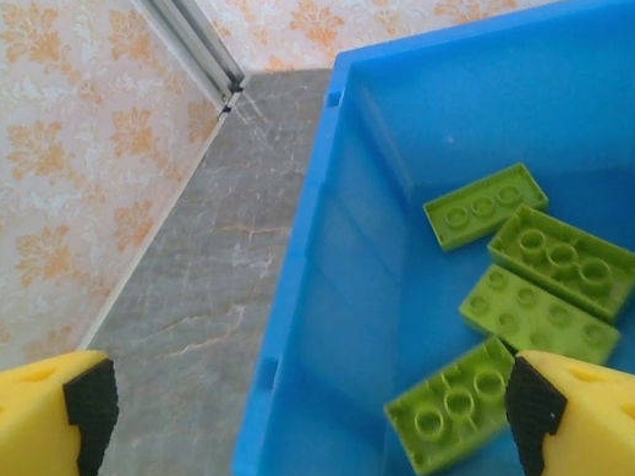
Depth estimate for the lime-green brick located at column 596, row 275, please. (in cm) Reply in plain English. That's 22.6cm.
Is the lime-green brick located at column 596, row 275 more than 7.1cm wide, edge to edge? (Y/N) N
